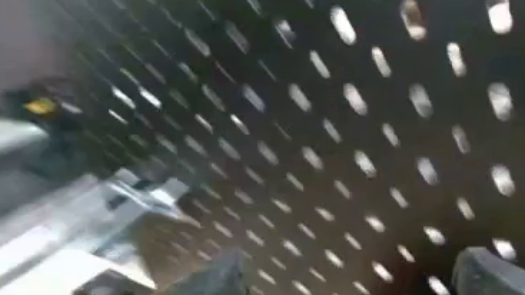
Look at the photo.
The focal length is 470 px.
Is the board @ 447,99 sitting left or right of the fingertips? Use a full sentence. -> The side of the gripper that the board @ 447,99 is on is the right.
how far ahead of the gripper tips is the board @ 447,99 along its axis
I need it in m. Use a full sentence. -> In the gripper's forward direction, the gap from the tips to the board @ 447,99 measures 0.055 m.
